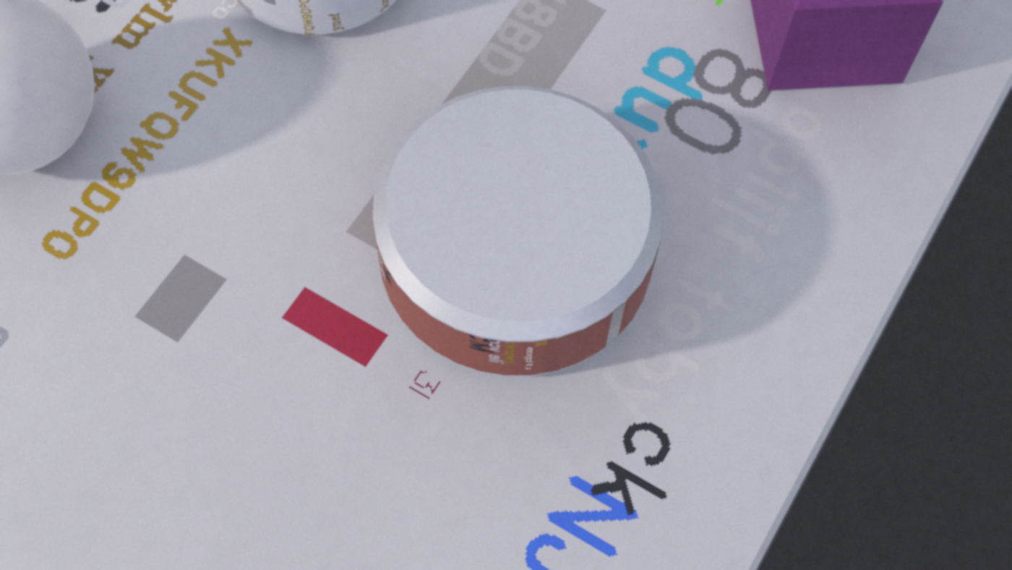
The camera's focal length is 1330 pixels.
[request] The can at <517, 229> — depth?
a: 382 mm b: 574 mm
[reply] a
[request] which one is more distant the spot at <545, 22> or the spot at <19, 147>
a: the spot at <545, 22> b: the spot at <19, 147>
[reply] a
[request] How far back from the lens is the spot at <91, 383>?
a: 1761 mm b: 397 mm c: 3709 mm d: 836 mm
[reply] b
